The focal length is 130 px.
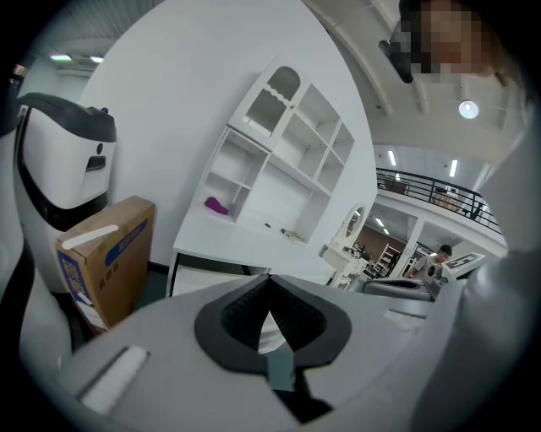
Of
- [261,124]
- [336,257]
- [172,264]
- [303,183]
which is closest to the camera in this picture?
[172,264]

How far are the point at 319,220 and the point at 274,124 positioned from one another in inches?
34.27

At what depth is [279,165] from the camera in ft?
3.075

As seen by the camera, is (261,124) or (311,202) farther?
(311,202)

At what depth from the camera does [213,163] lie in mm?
612

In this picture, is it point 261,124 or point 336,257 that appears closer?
point 261,124

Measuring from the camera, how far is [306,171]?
100.8 centimetres

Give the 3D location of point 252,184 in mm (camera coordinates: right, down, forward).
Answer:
(-104, -181, 761)

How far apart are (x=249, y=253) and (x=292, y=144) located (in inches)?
37.21

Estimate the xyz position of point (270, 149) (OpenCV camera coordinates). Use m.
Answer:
(0.009, -0.375, 0.695)

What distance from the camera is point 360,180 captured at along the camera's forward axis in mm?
1681

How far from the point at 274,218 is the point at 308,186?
17.49 inches

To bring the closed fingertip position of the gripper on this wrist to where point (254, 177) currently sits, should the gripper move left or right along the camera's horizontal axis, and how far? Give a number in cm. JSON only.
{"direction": "left", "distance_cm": 9.7}

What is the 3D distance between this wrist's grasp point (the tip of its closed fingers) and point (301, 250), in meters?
0.917

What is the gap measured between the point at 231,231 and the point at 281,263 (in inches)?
12.02

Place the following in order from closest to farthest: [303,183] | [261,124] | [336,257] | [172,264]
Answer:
[172,264]
[261,124]
[303,183]
[336,257]

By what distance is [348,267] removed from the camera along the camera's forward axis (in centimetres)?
142.9

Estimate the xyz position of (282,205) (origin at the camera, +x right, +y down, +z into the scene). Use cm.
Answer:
(12.5, -7.9, 118.2)

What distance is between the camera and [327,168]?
1.192 m

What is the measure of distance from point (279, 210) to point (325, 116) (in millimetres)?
978

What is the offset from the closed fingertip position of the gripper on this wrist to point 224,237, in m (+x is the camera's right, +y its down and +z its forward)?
(-0.213, 0.055, 0.448)

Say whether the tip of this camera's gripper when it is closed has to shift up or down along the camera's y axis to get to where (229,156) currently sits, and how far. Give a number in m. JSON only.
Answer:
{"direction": "up", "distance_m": 0.466}

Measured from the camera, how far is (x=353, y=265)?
57.92 inches

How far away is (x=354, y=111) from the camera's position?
47.23 inches

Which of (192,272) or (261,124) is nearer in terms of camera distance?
(192,272)

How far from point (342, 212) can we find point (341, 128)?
3.740 feet

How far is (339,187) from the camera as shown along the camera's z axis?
1.471 m
